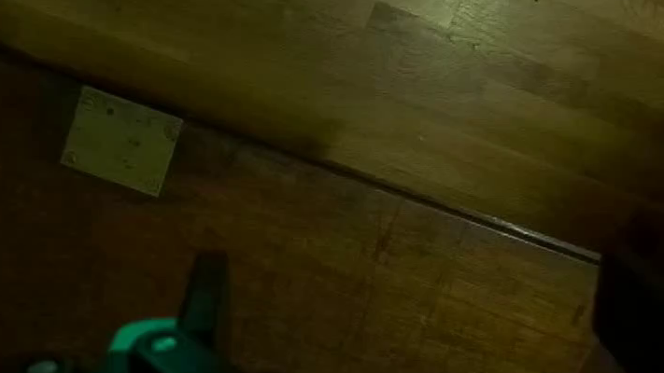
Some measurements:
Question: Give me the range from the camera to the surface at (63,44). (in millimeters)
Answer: approx. 502 mm

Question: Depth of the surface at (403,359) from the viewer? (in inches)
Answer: approx. 23.6 in

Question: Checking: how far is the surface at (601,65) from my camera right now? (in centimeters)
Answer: approx. 54.3 cm

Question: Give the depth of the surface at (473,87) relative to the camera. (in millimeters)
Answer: approx. 540 mm

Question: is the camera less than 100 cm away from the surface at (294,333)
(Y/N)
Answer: Y

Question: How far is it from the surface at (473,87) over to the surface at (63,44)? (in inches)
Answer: approx. 12.3 in

